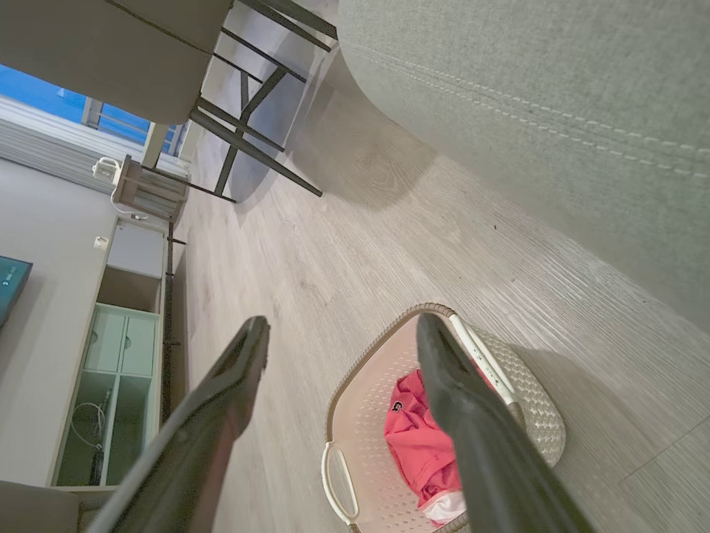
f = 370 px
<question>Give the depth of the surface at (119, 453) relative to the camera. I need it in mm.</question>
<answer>~1492 millimetres.</answer>
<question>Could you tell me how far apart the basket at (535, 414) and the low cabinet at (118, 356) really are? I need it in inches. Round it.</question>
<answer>~71 inches.</answer>
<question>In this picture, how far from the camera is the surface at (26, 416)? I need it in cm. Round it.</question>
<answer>~146 centimetres.</answer>
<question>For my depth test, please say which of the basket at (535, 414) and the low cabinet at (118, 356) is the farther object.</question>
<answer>The low cabinet.</answer>
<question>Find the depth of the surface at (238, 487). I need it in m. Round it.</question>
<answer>~1.04 metres.</answer>
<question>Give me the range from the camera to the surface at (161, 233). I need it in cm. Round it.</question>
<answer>~253 centimetres.</answer>
